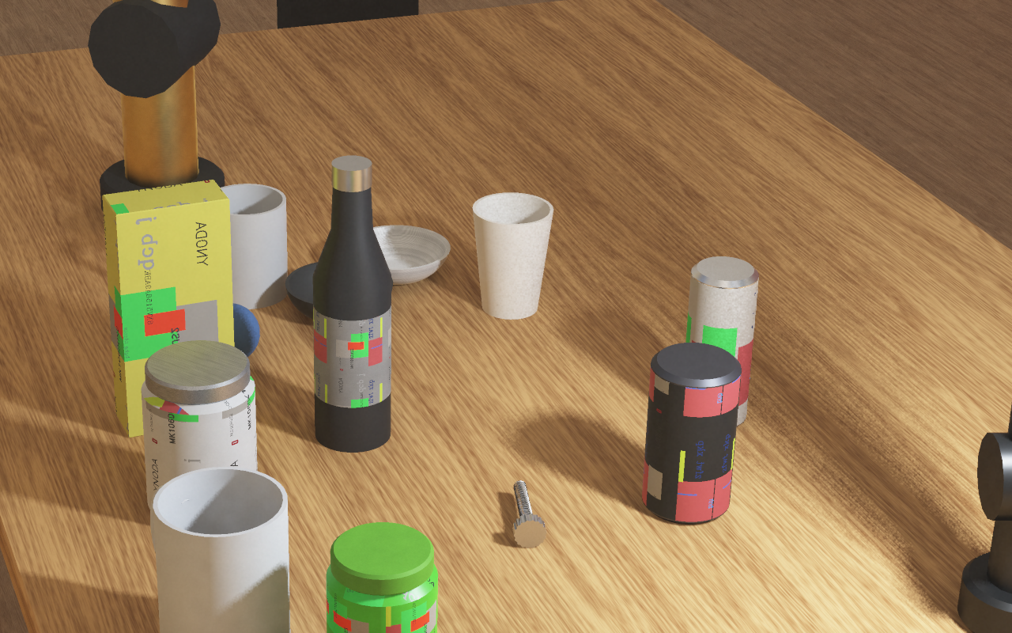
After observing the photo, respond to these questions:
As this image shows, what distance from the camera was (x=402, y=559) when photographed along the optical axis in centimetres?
131.0

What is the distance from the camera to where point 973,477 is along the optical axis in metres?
1.634

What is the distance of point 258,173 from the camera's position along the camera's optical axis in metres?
2.133

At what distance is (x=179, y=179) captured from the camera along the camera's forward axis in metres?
2.008

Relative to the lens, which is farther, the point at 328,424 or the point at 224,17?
the point at 224,17

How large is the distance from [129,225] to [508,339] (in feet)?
1.269

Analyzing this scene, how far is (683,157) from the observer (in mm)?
2204

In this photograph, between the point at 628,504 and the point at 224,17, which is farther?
the point at 224,17

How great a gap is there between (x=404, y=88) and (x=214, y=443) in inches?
36.86

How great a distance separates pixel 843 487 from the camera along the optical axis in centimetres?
161.6

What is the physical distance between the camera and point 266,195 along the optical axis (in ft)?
6.165

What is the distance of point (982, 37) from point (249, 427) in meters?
4.113

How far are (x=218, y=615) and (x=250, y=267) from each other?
21.62 inches

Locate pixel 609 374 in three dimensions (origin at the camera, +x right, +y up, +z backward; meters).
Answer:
(0.087, -0.049, -1.769)

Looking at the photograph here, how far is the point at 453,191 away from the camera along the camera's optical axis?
210.6 cm

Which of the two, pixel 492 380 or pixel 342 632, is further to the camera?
pixel 492 380

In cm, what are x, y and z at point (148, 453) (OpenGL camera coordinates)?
(-25.9, -9.9, -152.4)

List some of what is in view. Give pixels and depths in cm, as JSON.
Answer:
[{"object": "mug", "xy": [221, 564], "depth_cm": 132.9}, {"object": "box", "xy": [164, 279], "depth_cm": 160.5}]
